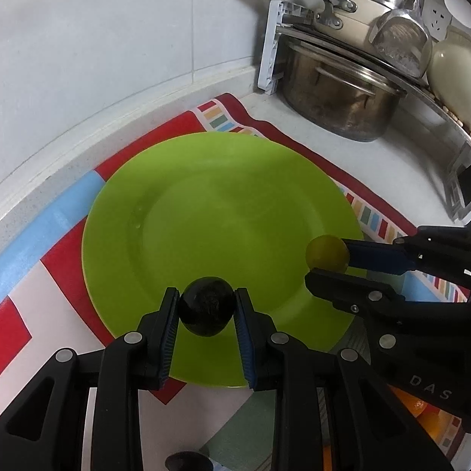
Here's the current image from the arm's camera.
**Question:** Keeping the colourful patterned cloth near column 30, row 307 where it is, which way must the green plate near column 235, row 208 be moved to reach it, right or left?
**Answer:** left

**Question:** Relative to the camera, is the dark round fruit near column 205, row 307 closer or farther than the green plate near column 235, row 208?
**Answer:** closer

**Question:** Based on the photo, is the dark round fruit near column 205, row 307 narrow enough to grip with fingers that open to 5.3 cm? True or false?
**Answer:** true

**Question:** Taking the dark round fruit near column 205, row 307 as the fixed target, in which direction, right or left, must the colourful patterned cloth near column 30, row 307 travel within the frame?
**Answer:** right

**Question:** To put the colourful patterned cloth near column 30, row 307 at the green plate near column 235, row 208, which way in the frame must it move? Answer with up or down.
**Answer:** up

